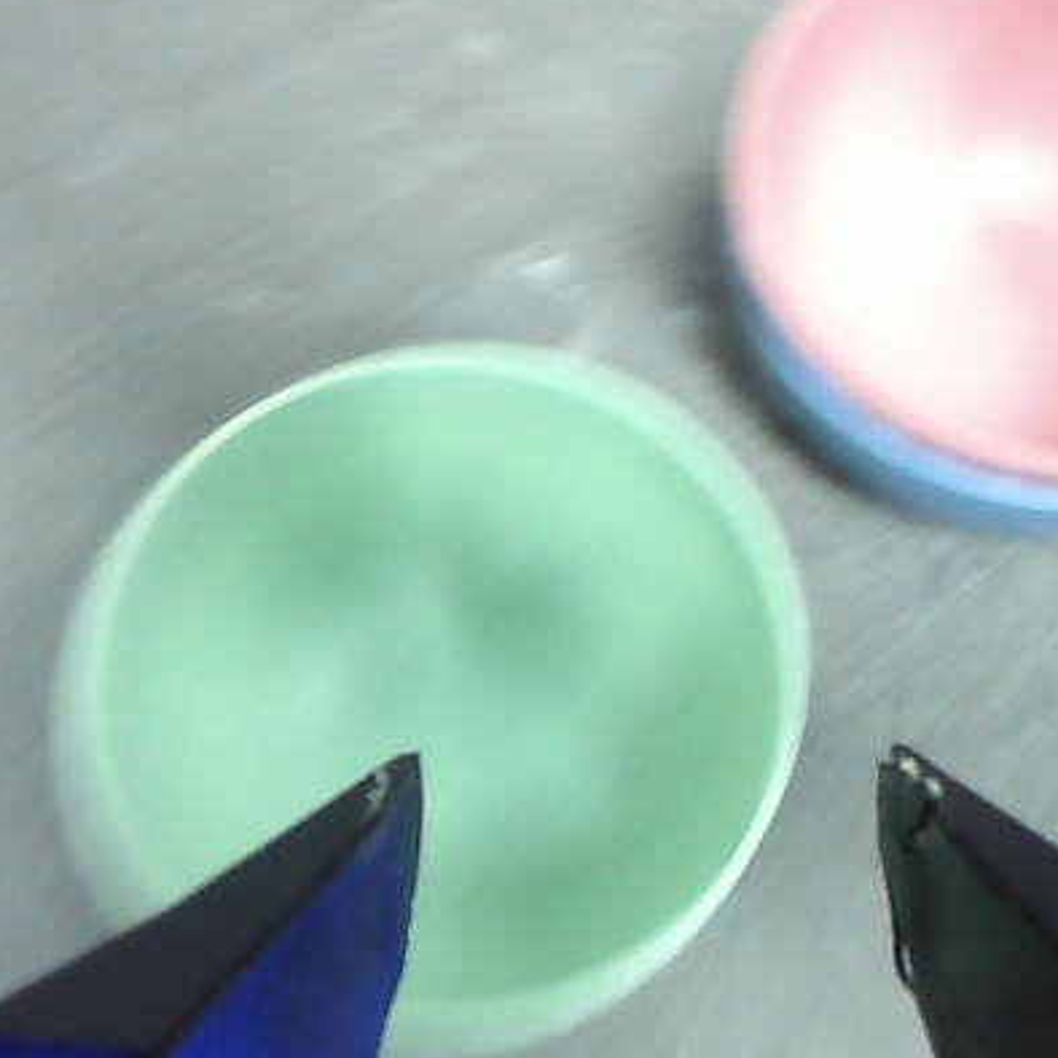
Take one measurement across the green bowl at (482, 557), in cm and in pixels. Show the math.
Actual size ≈ 15.4 cm
Edge pixels: (124, 526), (757, 840)
Size in pixels = sqrt((757 - 124)^2 + (840 - 526)^2) = 707 px
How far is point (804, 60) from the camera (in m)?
0.308
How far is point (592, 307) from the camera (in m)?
0.380
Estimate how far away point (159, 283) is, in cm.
38.7
